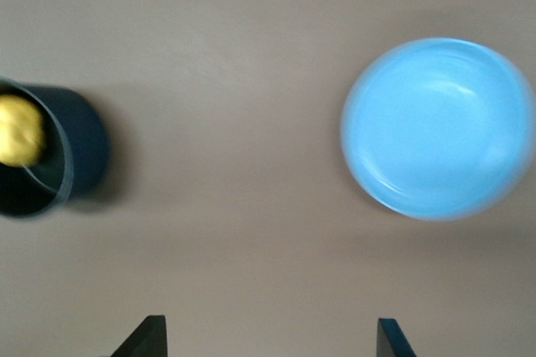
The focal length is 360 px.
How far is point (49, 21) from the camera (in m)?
0.47
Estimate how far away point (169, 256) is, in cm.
52.0
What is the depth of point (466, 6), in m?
0.39
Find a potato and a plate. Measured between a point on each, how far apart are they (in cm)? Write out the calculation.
Potato: pixel (18, 130), depth ≈ 43.6 cm
Plate: pixel (440, 129), depth ≈ 41.3 cm
Offset in the image plane ≈ 50.8 cm
Depth offset = 43.6 − 41.3 = 2.3 cm
Straight-line distance = √(offset in the image plane² + depth offset²) = √(50.8² + 2.3²) = 50.9 cm
